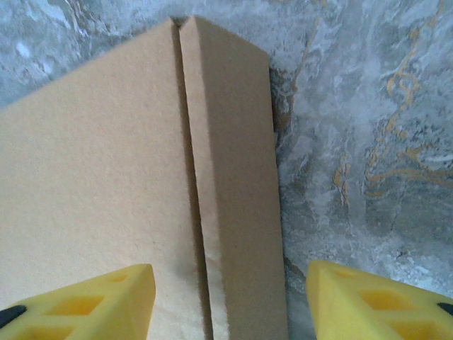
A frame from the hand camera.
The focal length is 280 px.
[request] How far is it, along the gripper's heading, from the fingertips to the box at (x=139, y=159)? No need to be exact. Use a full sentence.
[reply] For the fingertips to be even with the box at (x=139, y=159), the arm must advance 1 in.
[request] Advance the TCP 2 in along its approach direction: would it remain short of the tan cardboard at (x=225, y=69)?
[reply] no
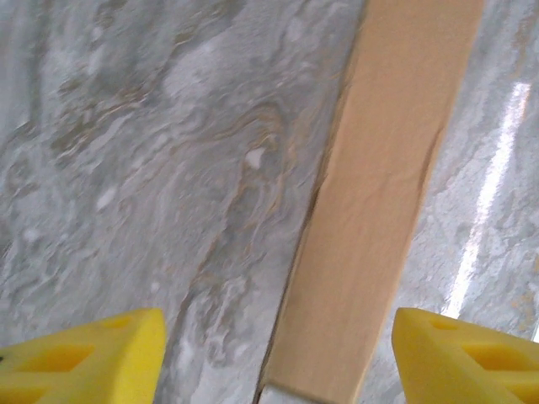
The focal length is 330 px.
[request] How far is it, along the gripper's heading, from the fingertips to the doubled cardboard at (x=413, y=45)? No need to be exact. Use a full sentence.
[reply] For the fingertips to be even with the doubled cardboard at (x=413, y=45), the arm must advance 4 in.
